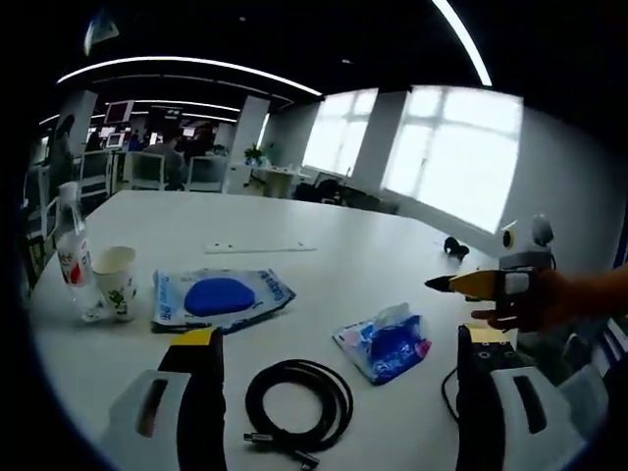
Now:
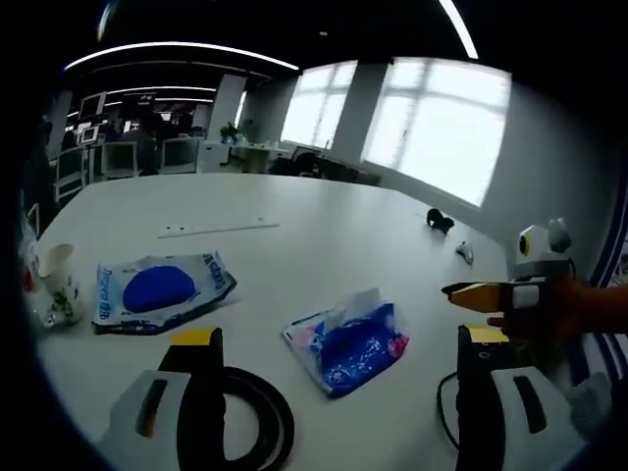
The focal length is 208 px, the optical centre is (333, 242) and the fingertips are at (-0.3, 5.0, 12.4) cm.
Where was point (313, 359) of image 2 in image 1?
[363, 353]
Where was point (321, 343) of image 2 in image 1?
[371, 339]
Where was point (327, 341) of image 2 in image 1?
[376, 338]
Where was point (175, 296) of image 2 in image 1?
[237, 304]
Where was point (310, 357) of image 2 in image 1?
[359, 353]
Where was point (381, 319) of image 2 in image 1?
[409, 327]
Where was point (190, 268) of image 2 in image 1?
[249, 281]
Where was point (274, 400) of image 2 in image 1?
[333, 385]
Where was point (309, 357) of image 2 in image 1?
[358, 353]
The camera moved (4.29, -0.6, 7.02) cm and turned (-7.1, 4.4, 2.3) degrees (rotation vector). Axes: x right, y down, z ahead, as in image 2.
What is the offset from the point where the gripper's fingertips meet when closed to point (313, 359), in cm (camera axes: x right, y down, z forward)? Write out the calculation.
In image 1: (363, 353)
Lens distortion: large, but it mostly cancels out here
With the camera's turn undone = (363, 353) rotated by (7.1, -4.4, -2.3) degrees = (349, 320)
Shift in y = 320 - 359 = -39 px
Pixels from centre = 320 - 242 = 78 px
Depth = (focal length × move down - pixels from centre × move ahead) / shift = (208 × (-0.6) - 78 × 7.02) / (-39) = (-124.8 - 547.56) / (-39) = -672.36 / (-39) = 17.2 cm
Right of the camera ≈ -1.9 cm
Down from the camera ≈ 10.9 cm
Offset = (right, down, depth) - fingertips = (-1.9, 10.9, 17.2) - (-0.3, 5.0, 12.4) = (-1.6, 5.9, 4.8) cm
Would closing now pinch that exact spot? no
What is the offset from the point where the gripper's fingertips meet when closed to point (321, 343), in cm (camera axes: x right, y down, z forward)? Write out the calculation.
In image 1: (371, 339)
Lens distortion: too large to triangulate
Depth ≈ 17.8 cm
Right of the camera ≈ -1.2 cm
Down from the camera ≈ 9.5 cm
Offset = (right, down, depth) - fingertips = (-1.2, 9.5, 17.8) - (-0.3, 5.0, 12.4) = (-0.9, 4.5, 5.4) cm
Would closing now pinch that exact spot? no
